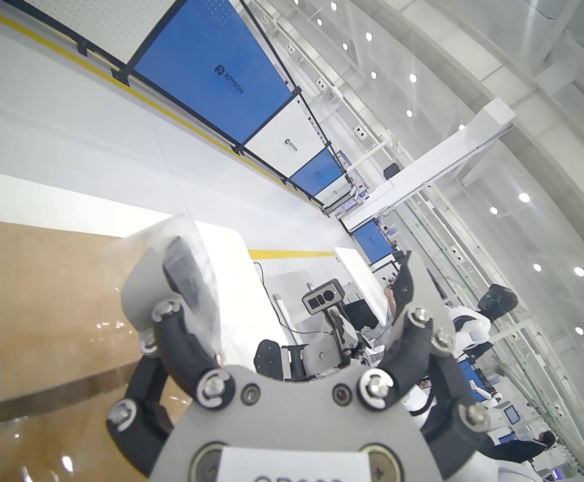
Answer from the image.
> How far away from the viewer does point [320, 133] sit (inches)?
I'd estimate 136.2 inches.
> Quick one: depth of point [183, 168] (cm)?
It's about 174.2 centimeters away.
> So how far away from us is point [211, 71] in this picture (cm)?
It's 195.7 centimeters away.
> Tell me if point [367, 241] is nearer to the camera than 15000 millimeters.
yes
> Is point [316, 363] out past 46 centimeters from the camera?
no
